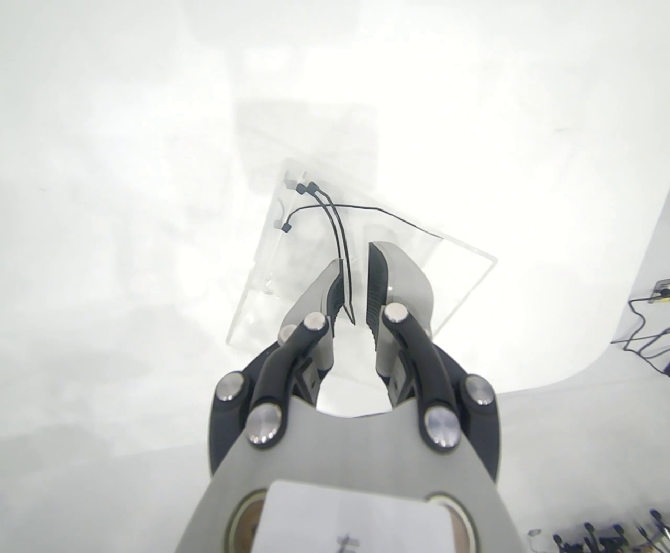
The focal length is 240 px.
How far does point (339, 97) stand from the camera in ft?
0.35

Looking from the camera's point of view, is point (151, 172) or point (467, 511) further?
point (151, 172)

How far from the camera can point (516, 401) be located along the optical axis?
133.4 centimetres

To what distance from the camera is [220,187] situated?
12.1 cm

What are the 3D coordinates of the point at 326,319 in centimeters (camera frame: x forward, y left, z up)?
(8.6, 1.0, -2.2)

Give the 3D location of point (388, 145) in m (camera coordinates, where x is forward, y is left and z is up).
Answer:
(0.115, -0.016, 0.056)

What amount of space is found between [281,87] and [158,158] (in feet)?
0.23

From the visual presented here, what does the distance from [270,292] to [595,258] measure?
0.681ft

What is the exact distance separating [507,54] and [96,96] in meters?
0.18

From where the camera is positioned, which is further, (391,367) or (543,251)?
(543,251)

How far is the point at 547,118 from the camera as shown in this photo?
11.2 centimetres

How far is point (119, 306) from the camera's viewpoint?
0.15 meters

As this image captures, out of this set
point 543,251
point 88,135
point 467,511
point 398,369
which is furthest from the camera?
point 543,251

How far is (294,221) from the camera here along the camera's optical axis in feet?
0.43

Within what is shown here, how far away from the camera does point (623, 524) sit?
2.11m

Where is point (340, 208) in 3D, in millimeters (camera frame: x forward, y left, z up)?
(128, 8, 27)

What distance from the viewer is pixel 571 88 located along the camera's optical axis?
108 mm

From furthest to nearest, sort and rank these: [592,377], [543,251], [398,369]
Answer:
1. [592,377]
2. [543,251]
3. [398,369]

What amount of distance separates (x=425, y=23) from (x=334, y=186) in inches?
2.97

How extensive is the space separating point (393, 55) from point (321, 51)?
0.101 feet

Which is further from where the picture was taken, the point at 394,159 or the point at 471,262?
the point at 471,262

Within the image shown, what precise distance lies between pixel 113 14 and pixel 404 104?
0.401 feet

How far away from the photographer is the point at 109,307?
150 millimetres
